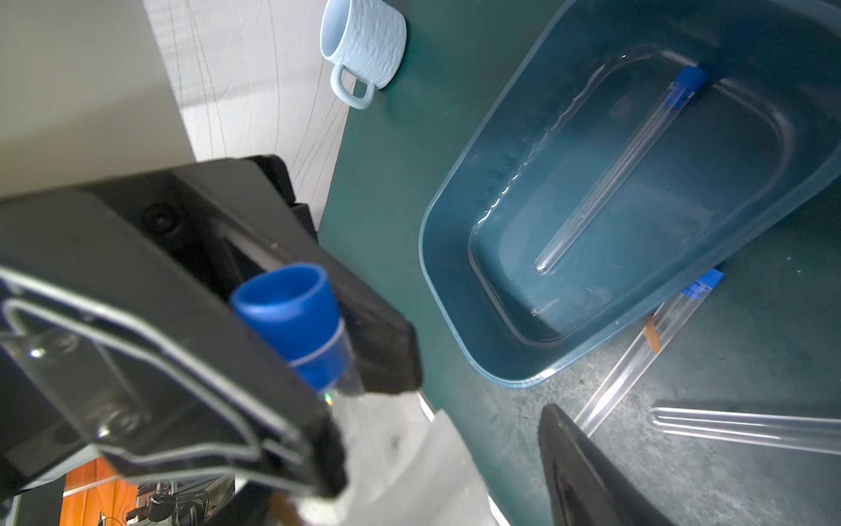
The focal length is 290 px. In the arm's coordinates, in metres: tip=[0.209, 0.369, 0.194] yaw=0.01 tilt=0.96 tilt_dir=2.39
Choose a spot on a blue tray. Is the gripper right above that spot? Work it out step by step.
Blue tray: pixel (746, 156)
Where the gripper would land: (613, 357)
Gap right in the picture ≈ 0.080 m
Gap up in the picture ≈ 0.118 m
Picture right, in the arm's axes = (cos(yaw), sin(yaw)) = (cos(0.01), sin(0.01)) = (1.000, 0.010)
Picture up, in the arm's axes = (-sin(yaw), cos(yaw)) = (-0.010, 1.000)
Move = gap right × picture right + gap up × picture up = 0.080 × (1.000, 0.010) + 0.118 × (-0.010, 1.000) = (0.079, 0.119) m
New position = tip + move = (0.209, 0.369) + (0.079, 0.119) = (0.288, 0.488) m
Length of the move = √(0.079² + 0.119²) = 0.143 m
Lined up (within 0.02 m)? 0.143 ≥ 0.02, so no
